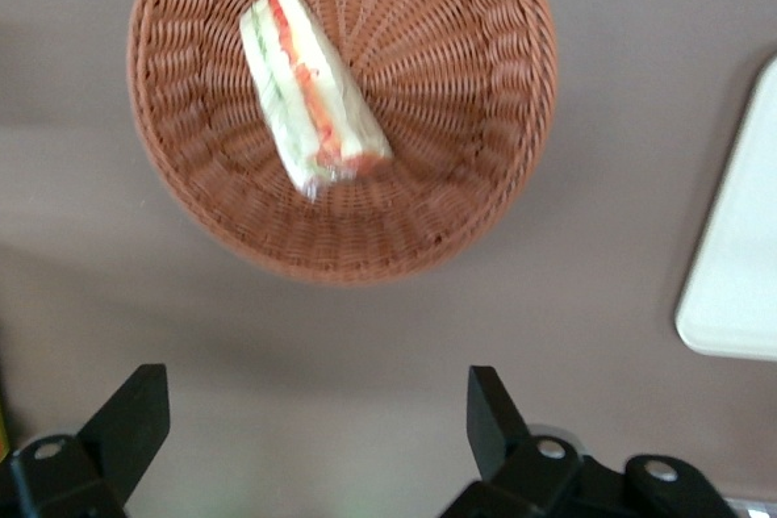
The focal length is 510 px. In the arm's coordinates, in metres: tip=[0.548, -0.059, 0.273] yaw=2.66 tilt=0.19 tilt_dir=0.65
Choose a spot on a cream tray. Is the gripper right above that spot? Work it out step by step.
Cream tray: at (738, 257)
Where the gripper would land: (369, 162)
Error right in the image ≈ 0.307 m
Error up in the image ≈ -0.079 m
Image right, in the arm's axes = (cos(yaw), sin(yaw)) = (cos(2.66), sin(2.66)) = (-0.886, 0.463)
Image up, in the arm's axes = (-sin(yaw), cos(yaw)) = (-0.463, -0.886)
Move = error right × image right + error up × image up = 0.307 × (-0.886, 0.463) + (-0.079) × (-0.463, -0.886) = (-0.235, 0.212) m
Target = tip + move = (0.548, -0.059) + (-0.235, 0.212) = (0.313, 0.153) m
Distance to move = √((-0.235)² + 0.212²) = 0.316 m
Lined up (within 0.02 m)? 0.316 ≥ 0.02, so no
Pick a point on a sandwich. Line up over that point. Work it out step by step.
Sandwich: at (310, 90)
Where the gripper would land: (369, 162)
Error right in the image ≈ -0.029 m
Error up in the image ≈ 0.069 m
Image right, in the arm's axes = (cos(yaw), sin(yaw)) = (cos(2.66), sin(2.66)) = (-0.886, 0.463)
Image up, in the arm's axes = (-sin(yaw), cos(yaw)) = (-0.463, -0.886)
Move = error right × image right + error up × image up = -0.029 × (-0.886, 0.463) + 0.069 × (-0.463, -0.886) = (-0.006, -0.075) m
Target = tip + move = (0.548, -0.059) + (-0.006, -0.075) = (0.542, -0.134) m
Distance to move = √((-0.006)² + (-0.075)²) = 0.075 m
Lined up to begin with (within 0.02 m)? 0.075 ≥ 0.02, so no
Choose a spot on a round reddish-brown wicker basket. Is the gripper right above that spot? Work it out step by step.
Round reddish-brown wicker basket: at (462, 189)
Where the gripper would land: (369, 162)
Error right in the image ≈ 0.073 m
Error up in the image ≈ -0.014 m
Image right, in the arm's axes = (cos(yaw), sin(yaw)) = (cos(2.66), sin(2.66)) = (-0.886, 0.463)
Image up, in the arm's axes = (-sin(yaw), cos(yaw)) = (-0.463, -0.886)
Move = error right × image right + error up × image up = 0.073 × (-0.886, 0.463) + (-0.014) × (-0.463, -0.886) = (-0.058, 0.046) m
Target = tip + move = (0.548, -0.059) + (-0.058, 0.046) = (0.490, -0.013) m
Distance to move = √((-0.058)² + 0.046²) = 0.074 m
Lined up (within 0.02 m)? 0.074 ≥ 0.02, so no
